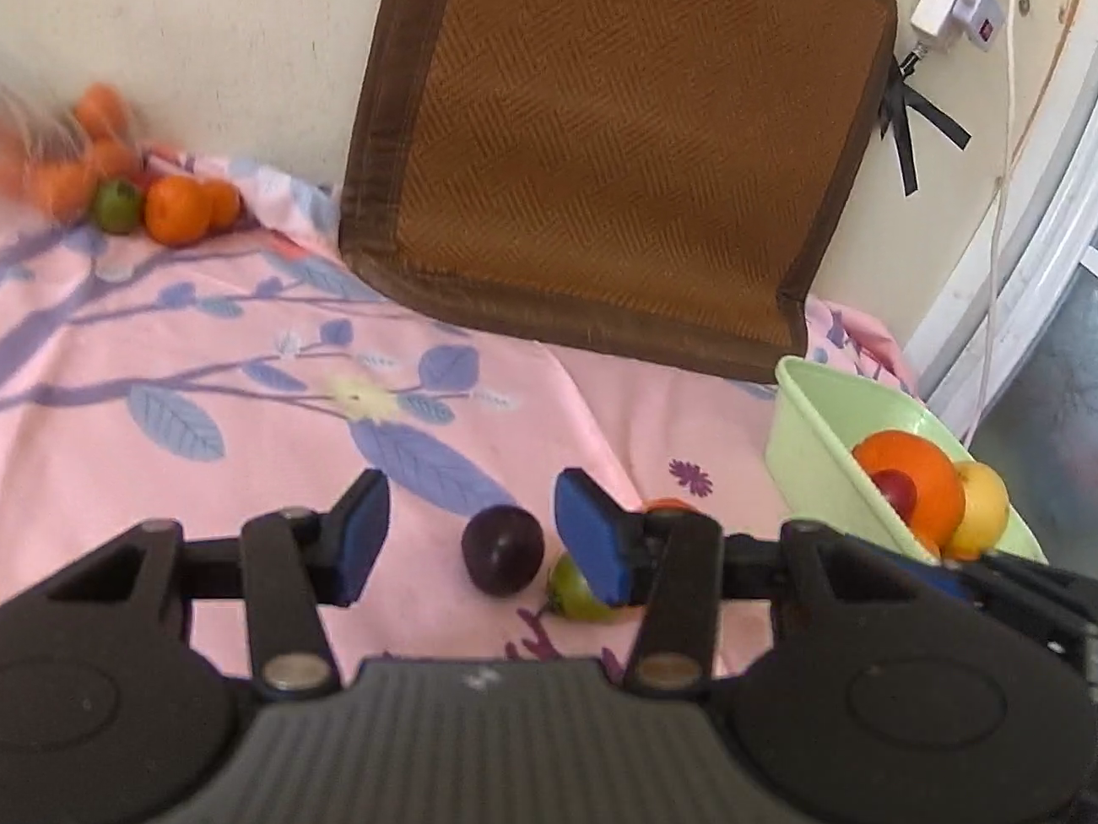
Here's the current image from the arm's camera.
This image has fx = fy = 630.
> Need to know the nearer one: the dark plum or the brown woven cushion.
When the dark plum and the brown woven cushion are compared by distance to the camera, the closer is the dark plum.
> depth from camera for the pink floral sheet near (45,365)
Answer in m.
The distance from the camera to the pink floral sheet is 0.194 metres.
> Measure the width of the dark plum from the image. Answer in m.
The breadth of the dark plum is about 0.027 metres.
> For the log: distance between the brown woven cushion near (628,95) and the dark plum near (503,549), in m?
The 3D distance between the brown woven cushion and the dark plum comes to 0.307 metres.
